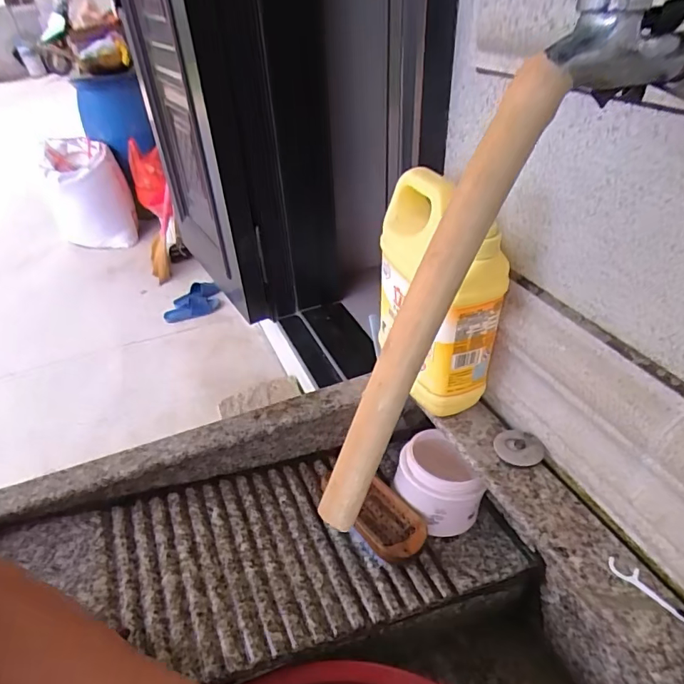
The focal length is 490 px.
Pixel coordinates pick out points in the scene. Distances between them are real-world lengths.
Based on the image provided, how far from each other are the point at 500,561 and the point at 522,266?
11.88 inches

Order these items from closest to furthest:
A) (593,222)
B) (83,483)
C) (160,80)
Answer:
1. (593,222)
2. (83,483)
3. (160,80)

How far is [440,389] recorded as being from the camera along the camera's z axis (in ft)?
1.663

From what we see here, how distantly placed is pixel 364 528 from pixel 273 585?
0.347ft

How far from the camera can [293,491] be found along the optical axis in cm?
56.1

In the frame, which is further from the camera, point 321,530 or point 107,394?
point 107,394

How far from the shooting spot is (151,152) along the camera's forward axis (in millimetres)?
2635

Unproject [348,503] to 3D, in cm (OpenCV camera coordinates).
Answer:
(0.3, 9.4, 27.3)

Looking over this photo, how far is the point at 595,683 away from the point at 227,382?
133.8 cm

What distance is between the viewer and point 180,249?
2.526 meters

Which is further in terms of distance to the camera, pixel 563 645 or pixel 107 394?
pixel 107 394

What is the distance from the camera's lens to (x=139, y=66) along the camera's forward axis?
1762 millimetres

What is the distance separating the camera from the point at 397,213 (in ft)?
1.703

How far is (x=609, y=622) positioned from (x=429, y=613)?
0.559ft

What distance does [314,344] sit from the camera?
66.50 inches

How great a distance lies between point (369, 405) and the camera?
0.867 ft

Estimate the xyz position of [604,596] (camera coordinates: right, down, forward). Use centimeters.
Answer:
(20.2, 20.1, 37.3)

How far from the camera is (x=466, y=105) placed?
513mm

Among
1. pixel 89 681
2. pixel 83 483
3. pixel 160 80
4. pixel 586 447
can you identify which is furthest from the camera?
pixel 160 80

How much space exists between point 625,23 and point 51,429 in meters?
1.805

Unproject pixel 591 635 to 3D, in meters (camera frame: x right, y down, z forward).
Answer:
(0.238, 0.285, 0.456)

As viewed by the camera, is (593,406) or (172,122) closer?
(593,406)

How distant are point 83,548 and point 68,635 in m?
0.200
